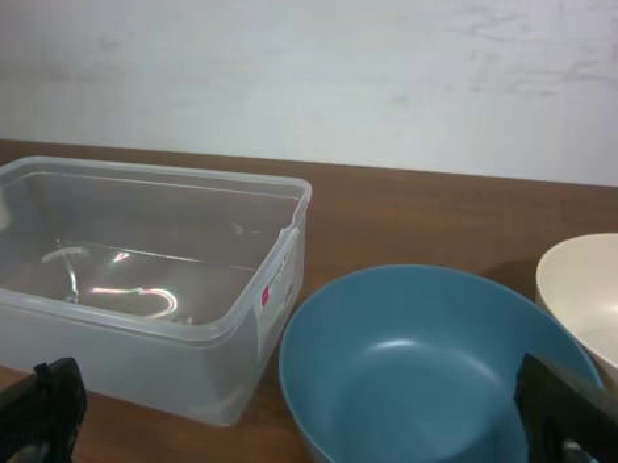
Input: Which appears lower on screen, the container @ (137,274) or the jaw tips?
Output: the jaw tips
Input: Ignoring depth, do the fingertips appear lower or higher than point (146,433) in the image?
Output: higher
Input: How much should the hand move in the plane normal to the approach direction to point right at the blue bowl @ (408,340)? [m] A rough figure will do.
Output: 0.09 right, 0.14 down
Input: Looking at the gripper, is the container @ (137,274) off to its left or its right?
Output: left
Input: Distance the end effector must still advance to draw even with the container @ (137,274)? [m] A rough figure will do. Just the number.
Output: 0.29
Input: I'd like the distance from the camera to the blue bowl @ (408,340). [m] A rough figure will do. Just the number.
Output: 0.31
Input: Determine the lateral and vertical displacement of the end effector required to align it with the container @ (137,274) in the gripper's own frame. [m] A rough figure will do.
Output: 0.15 left, 0.15 down
